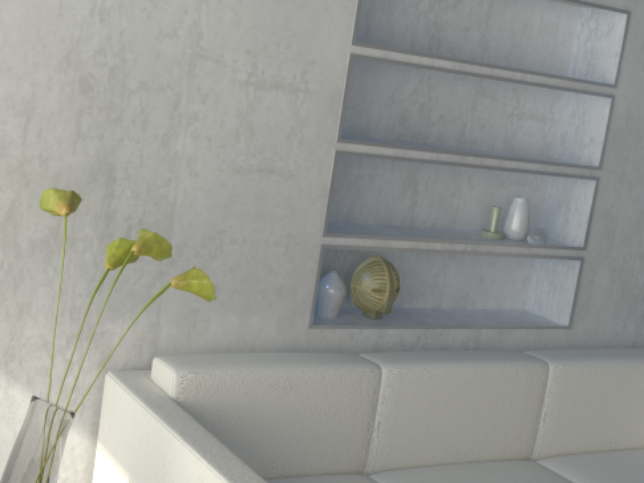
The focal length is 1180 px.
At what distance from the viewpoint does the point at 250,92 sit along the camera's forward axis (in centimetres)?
292

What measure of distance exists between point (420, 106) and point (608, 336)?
98 cm

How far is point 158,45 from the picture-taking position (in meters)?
2.79

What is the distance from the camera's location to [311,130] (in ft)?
9.93

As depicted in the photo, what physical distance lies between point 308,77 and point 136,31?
461 millimetres

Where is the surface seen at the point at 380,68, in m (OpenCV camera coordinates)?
(0.17, -0.49, 3.33)

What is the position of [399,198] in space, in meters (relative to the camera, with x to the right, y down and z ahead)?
(0.23, -0.13, 3.46)

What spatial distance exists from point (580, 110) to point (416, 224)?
0.64 meters

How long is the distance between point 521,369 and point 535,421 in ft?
0.59

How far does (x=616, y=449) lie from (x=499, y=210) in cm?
81

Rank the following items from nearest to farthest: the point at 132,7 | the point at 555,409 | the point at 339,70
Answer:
the point at 132,7
the point at 339,70
the point at 555,409

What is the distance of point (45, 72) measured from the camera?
2678 mm

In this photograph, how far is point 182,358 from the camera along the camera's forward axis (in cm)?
283

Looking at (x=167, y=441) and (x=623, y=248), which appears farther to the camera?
(x=623, y=248)

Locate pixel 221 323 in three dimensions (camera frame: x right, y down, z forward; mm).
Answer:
(-253, 207, 3025)

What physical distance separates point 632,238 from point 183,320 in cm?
151

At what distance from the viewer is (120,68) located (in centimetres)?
275

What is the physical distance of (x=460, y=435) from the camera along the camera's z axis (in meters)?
3.18

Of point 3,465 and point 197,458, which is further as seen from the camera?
point 3,465

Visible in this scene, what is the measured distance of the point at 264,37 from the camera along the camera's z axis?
291 cm

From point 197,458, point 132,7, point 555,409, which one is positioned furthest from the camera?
point 555,409

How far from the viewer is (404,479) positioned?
3.02m

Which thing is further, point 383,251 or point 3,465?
point 383,251
